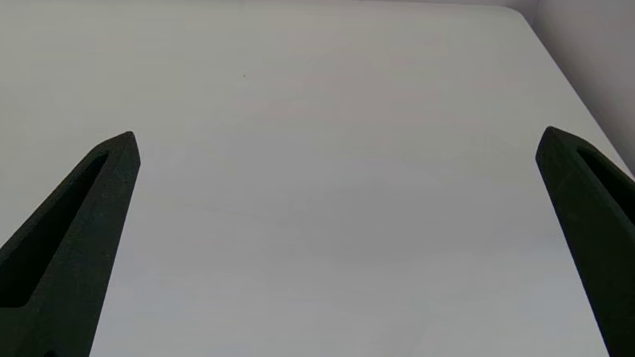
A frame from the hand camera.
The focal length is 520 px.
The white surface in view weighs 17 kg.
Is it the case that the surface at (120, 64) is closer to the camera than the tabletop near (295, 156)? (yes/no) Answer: No.
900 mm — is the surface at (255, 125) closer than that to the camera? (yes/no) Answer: Yes.
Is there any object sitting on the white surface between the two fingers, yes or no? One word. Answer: No
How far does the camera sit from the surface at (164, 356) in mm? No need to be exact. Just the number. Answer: 301
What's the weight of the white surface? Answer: 17 kg
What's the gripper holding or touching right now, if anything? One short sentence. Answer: The gripper isn't holding anything.
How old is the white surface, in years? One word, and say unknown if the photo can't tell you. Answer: Unknown
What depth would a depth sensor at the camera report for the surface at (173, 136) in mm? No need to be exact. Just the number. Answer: 457
